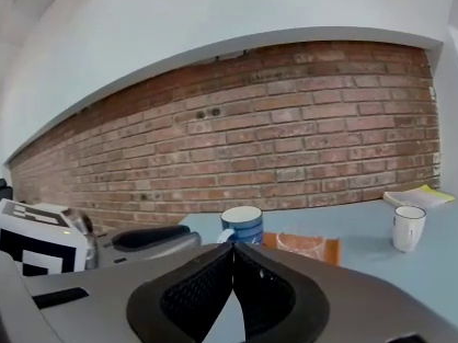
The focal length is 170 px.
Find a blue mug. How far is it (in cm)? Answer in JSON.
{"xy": [241, 224], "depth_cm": 26.6}
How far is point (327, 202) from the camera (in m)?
0.616
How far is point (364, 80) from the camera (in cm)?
52.4
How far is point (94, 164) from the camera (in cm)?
87.3
